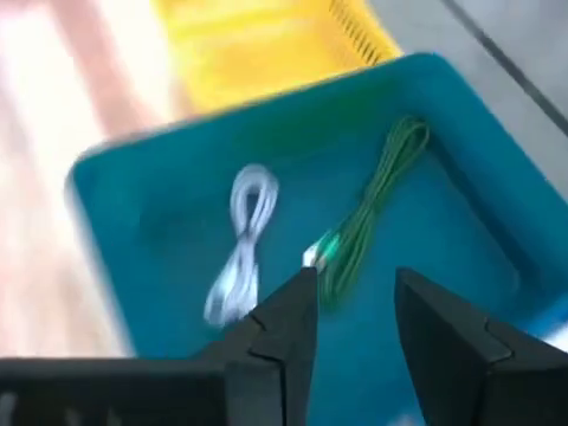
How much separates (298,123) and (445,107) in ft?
0.369

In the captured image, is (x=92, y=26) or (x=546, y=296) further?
(x=92, y=26)

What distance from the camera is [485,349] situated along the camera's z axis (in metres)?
0.059

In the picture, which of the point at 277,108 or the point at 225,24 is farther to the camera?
the point at 225,24

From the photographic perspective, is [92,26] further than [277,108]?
Yes

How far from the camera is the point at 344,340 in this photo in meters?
0.237

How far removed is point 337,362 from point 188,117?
20.6 centimetres

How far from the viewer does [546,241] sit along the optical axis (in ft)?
0.775

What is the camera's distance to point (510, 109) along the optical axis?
1522 millimetres

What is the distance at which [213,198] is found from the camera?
27.1 centimetres

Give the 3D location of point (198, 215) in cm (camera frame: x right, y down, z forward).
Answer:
(-5.7, 0.2, 26.4)

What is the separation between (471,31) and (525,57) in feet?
0.925

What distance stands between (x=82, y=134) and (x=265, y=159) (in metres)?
0.132

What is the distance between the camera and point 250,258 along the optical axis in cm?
24.8

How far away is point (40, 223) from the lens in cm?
25.5

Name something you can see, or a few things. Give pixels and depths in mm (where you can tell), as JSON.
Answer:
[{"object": "green stick", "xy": [369, 211], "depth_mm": 274}, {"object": "blue bin", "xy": [509, 212], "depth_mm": 258}, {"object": "pale coiled cable", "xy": [243, 243]}]

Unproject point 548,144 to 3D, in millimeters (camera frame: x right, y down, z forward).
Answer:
(1067, -275, 1453)

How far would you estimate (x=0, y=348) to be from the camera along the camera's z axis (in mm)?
222
